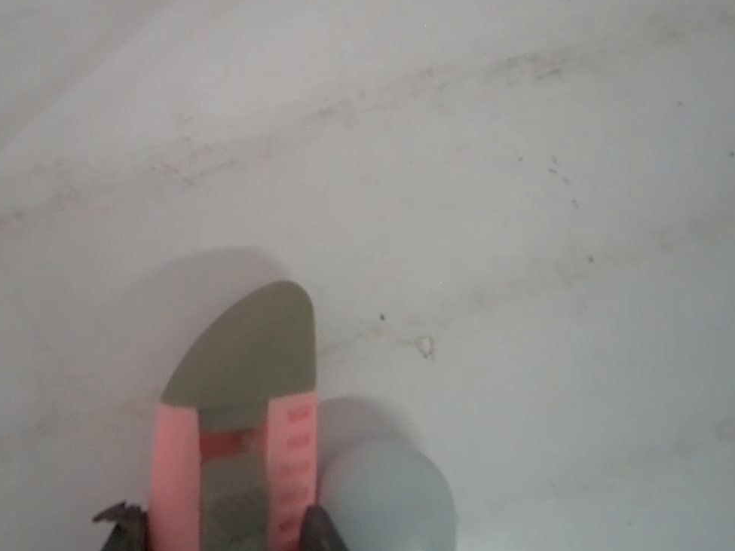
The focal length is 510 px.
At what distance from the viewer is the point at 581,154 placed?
132mm

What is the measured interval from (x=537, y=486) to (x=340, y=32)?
10.3cm

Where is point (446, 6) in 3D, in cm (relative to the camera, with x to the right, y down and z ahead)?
(1.7, -5.8, 12.4)

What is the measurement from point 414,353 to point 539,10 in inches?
3.15

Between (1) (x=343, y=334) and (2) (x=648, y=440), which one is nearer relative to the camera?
(1) (x=343, y=334)

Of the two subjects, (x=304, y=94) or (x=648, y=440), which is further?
(x=648, y=440)

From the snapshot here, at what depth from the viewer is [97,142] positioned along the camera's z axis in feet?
0.321

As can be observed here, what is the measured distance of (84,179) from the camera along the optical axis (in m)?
0.097

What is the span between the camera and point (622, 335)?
13.4cm

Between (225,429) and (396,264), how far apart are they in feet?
0.169

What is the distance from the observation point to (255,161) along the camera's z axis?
109mm

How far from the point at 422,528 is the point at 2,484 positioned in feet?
0.279

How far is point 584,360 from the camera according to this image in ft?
0.429

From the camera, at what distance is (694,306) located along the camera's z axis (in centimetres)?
13.9

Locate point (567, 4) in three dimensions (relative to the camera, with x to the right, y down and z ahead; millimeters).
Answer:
(44, -59, 133)

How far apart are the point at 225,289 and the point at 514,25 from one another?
0.088m

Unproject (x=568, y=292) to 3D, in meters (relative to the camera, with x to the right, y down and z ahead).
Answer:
(0.042, 0.003, 0.130)

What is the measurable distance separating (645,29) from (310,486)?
124 millimetres

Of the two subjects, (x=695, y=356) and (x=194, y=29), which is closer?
(x=194, y=29)

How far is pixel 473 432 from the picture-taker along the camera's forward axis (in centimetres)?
12.2

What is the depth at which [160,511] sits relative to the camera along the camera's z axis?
82 mm
